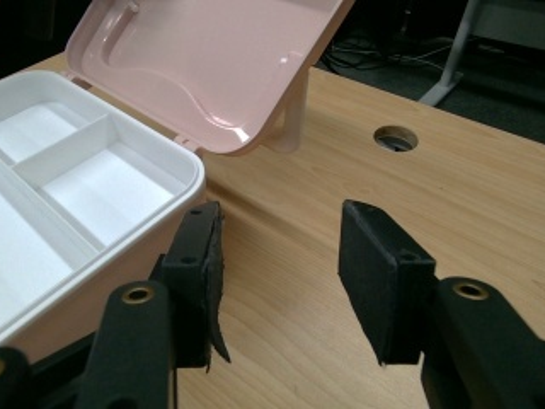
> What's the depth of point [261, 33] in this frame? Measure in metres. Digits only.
0.277
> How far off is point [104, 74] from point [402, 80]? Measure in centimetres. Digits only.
170.5
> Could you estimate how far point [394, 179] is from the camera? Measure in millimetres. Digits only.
391
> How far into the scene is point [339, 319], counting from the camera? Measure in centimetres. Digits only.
28.8
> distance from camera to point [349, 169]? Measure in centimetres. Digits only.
40.2
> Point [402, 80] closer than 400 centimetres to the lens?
yes
